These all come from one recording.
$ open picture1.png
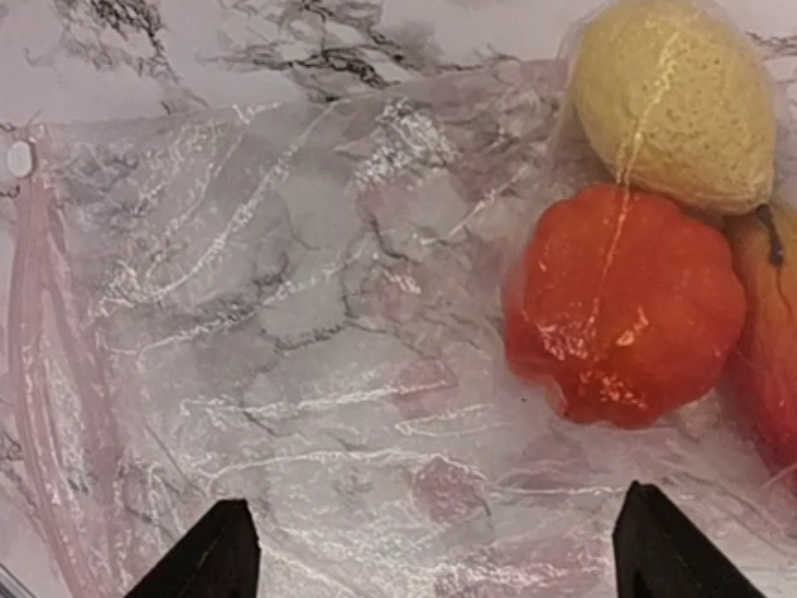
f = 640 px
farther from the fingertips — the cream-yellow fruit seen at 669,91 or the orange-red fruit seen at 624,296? the cream-yellow fruit
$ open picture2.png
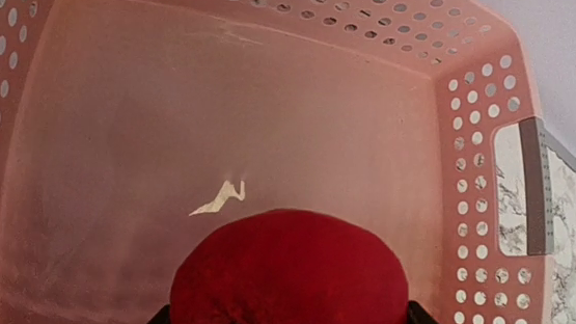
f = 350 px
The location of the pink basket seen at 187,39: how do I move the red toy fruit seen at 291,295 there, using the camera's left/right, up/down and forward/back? 2.3 inches to the left, 3.6 inches up, 4.6 inches forward
